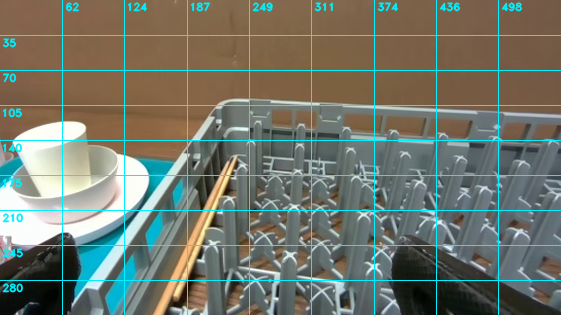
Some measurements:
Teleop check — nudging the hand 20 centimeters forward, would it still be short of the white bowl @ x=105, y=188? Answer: Yes
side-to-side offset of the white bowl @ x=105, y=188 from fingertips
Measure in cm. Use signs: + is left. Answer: 15
